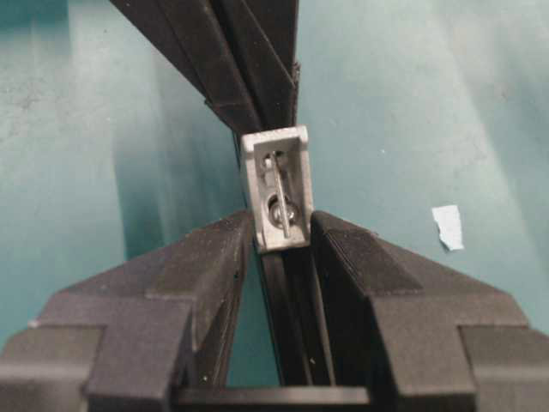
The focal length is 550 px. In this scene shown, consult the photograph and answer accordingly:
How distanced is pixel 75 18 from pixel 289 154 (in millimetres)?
142

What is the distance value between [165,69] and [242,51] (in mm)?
98

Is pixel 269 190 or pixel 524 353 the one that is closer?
pixel 524 353

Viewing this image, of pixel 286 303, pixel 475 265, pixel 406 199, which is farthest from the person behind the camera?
pixel 406 199

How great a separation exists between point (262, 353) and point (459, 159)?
0.114 m

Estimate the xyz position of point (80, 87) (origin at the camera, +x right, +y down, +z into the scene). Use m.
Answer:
(-0.079, -0.049, 0.233)

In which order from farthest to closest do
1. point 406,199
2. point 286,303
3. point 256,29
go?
point 406,199, point 286,303, point 256,29

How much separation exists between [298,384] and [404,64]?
15.2cm

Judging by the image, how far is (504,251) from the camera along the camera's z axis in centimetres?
21.3

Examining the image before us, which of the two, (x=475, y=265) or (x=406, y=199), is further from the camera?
(x=406, y=199)

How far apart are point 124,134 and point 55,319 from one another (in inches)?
5.41

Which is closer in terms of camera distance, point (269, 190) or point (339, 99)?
point (269, 190)

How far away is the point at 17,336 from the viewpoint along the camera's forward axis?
94mm

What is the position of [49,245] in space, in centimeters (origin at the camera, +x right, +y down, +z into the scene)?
(-8.2, 1.6, 20.7)

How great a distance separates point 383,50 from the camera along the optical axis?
24.7 cm

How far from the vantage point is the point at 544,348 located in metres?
0.088

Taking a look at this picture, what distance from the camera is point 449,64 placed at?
24.5 cm

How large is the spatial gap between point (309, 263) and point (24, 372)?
0.097 metres

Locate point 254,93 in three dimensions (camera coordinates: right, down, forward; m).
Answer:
(-0.003, -0.032, 0.159)

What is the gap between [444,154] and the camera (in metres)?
0.228

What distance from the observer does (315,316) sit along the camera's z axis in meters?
0.165

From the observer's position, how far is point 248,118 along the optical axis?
0.162 m

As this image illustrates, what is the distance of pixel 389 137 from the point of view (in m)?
0.230
